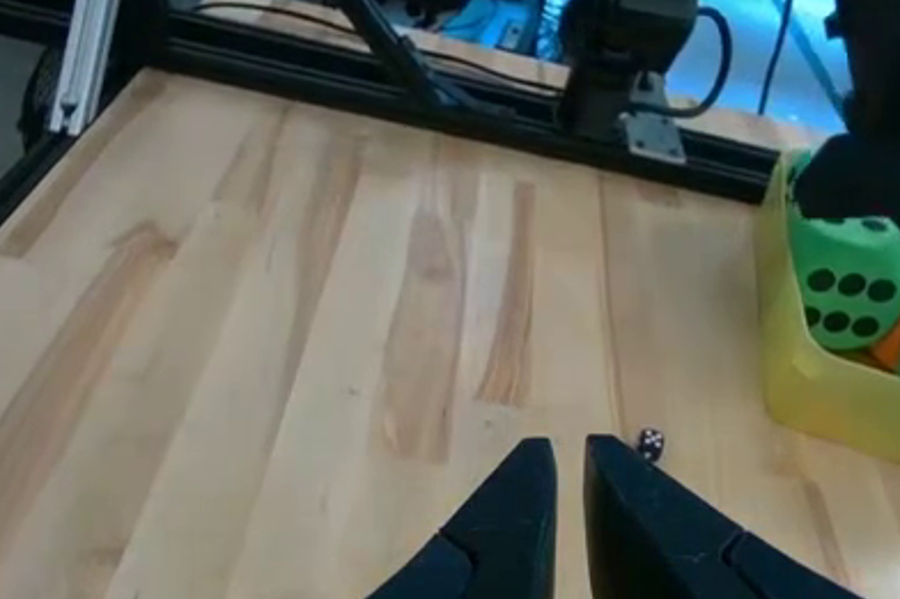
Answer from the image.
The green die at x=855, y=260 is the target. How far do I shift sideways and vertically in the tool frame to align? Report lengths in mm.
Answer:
right: 205 mm, then down: 55 mm
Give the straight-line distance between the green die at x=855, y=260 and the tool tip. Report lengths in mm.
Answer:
roughly 422 mm
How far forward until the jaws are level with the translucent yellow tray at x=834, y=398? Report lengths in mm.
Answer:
roughly 318 mm
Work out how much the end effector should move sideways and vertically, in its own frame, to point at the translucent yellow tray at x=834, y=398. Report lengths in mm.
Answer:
right: 184 mm, then down: 129 mm
